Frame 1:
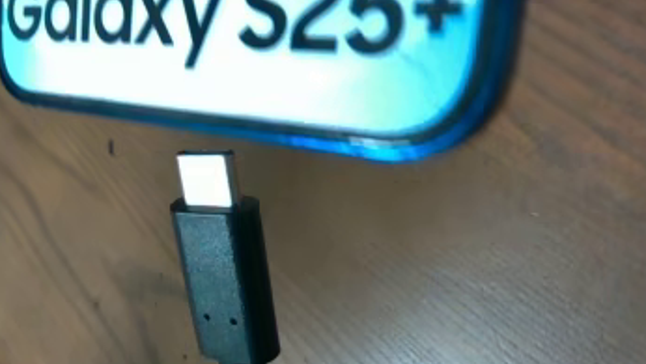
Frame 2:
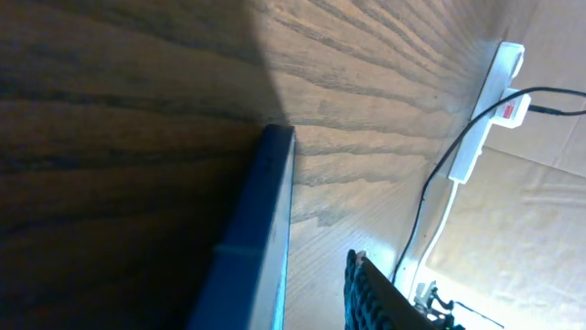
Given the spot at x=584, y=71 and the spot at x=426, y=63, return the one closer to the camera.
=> spot at x=426, y=63
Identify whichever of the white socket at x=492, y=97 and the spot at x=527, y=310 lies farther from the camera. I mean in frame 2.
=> spot at x=527, y=310
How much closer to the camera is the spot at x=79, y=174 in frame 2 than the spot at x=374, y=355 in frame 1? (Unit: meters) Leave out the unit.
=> 0.279
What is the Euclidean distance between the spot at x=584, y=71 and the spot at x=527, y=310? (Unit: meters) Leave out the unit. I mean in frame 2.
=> 0.613
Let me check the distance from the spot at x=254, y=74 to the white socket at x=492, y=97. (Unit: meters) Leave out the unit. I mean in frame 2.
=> 0.455
